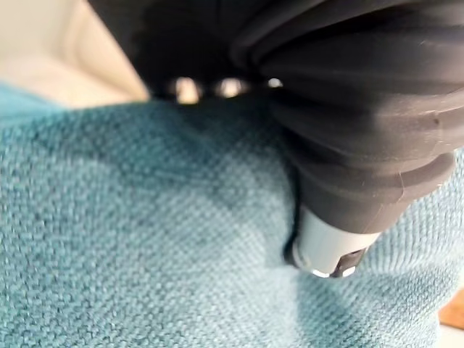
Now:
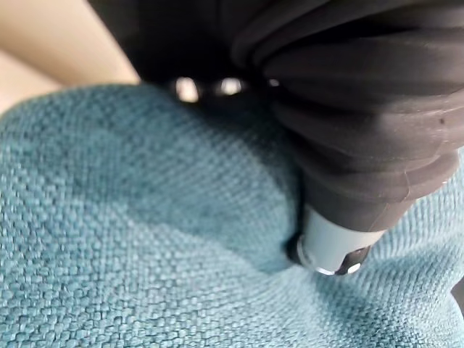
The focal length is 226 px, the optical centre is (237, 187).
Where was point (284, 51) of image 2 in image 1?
on the gripper
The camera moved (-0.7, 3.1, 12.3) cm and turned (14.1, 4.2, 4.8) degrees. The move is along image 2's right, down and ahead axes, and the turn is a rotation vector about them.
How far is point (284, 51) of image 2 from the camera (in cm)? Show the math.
Match in image 1: it moves with the camera, so can't triangulate
Depth by eye ≈ 5.5 cm
